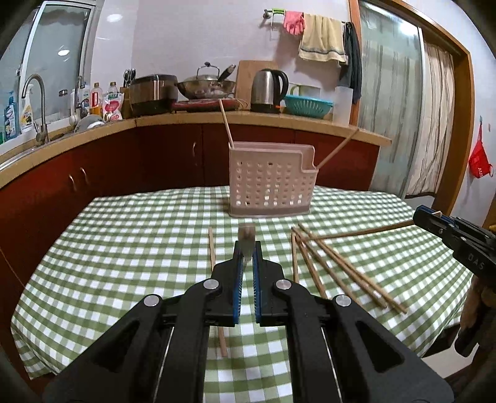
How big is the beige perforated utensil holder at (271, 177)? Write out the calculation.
Real size ≈ 15.7 cm
Opposite edges: (273, 143), (273, 216)
Apparent size = 216 - 143 = 73 px
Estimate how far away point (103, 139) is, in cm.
57.0
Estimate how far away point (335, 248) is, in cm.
32.2
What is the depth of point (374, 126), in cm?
127.0
